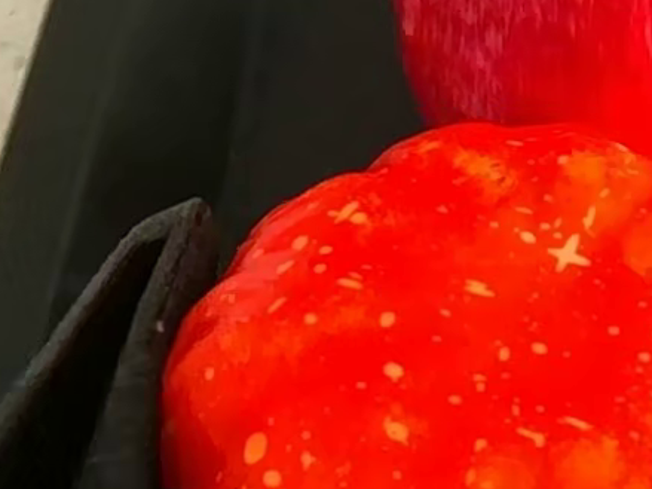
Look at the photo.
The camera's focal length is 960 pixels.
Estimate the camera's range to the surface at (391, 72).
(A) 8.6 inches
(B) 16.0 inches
A
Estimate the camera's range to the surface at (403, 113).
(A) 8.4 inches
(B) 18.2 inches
A
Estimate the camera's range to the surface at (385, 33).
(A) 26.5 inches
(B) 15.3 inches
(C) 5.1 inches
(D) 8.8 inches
D
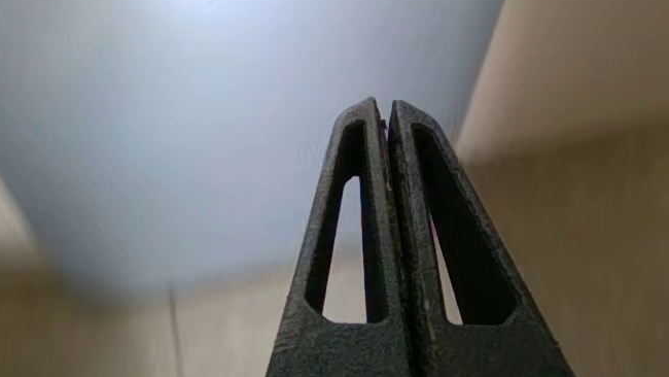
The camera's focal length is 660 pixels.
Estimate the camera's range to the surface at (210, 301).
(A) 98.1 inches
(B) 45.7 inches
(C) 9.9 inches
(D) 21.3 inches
B
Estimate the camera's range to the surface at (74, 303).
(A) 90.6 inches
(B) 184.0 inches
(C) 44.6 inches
C
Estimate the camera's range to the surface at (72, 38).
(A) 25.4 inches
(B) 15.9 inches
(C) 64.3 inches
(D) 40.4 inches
A
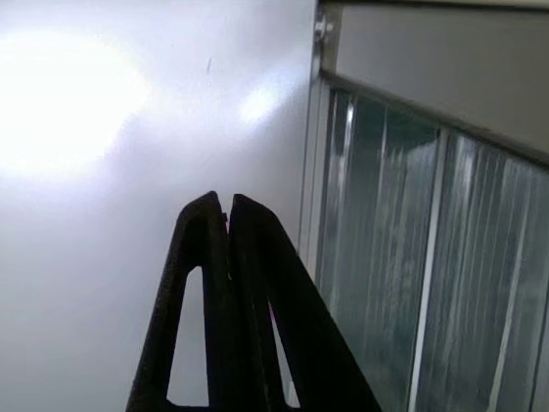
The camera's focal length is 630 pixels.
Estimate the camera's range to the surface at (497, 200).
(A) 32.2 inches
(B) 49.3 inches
A
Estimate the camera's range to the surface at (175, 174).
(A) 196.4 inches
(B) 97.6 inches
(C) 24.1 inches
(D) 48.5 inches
C
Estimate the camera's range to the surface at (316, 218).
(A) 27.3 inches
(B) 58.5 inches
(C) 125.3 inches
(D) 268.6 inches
A
